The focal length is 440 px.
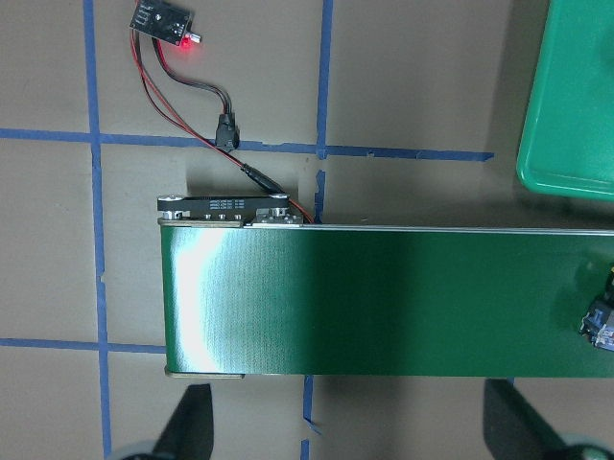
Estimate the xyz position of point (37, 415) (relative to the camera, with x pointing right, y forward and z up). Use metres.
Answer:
(-0.326, 0.532, -0.221)

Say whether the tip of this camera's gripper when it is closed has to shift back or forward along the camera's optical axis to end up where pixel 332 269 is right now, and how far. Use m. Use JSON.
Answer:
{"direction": "forward", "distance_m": 0.264}

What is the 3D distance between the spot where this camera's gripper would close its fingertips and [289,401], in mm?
400

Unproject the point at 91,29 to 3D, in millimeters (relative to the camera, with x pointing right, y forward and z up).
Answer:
(-220, 448, 205)

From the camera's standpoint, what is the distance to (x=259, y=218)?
434 millimetres

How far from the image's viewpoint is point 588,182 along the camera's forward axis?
481mm

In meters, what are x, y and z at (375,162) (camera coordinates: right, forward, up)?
(0.071, 0.477, 0.074)

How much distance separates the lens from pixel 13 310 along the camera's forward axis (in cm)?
50.6

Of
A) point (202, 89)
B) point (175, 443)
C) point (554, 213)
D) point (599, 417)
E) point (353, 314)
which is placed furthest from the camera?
point (599, 417)

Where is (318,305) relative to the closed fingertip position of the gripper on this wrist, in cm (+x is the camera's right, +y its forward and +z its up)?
(-0.3, 27.0, -1.4)

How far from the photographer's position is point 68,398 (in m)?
0.528

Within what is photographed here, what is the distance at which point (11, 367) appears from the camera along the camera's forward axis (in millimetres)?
520

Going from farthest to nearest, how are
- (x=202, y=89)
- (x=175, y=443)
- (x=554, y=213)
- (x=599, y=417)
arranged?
(x=599, y=417) → (x=554, y=213) → (x=202, y=89) → (x=175, y=443)

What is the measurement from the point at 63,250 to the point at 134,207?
0.095 metres

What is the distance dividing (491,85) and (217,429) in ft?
1.640

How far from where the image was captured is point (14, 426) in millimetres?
535

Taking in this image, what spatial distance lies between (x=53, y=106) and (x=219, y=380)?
0.352m

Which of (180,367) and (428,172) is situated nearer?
(180,367)

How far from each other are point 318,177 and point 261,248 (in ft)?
0.360

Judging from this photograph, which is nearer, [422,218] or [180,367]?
[180,367]

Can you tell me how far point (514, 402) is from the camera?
0.126 meters

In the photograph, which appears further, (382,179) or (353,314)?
(382,179)

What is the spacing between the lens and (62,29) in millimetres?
447

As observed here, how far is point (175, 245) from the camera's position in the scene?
418mm

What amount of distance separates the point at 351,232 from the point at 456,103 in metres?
0.183

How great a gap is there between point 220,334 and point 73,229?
0.681 ft

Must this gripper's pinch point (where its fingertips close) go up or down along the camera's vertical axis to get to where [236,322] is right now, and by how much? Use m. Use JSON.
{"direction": "down", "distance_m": 0.031}
